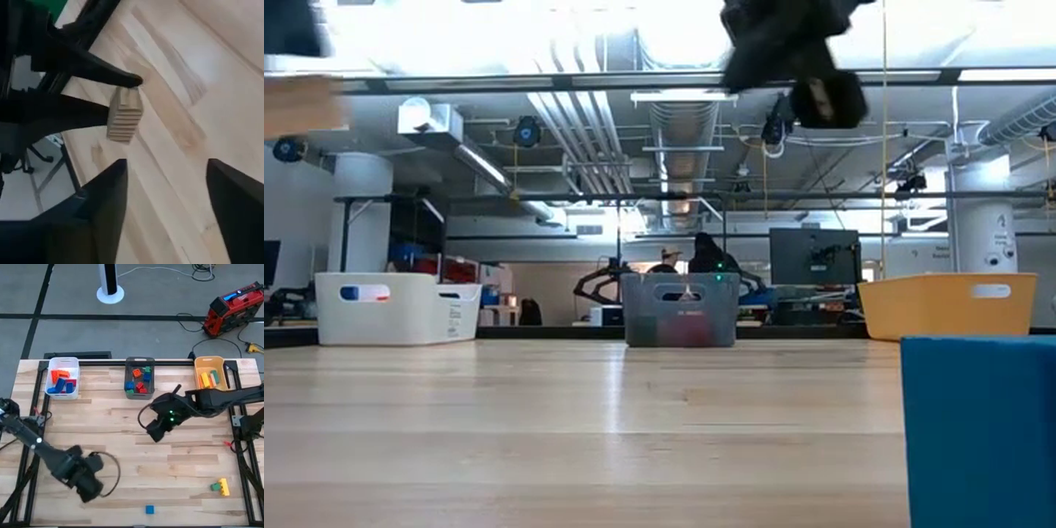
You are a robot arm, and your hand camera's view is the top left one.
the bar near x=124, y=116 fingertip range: 6.7 centimetres
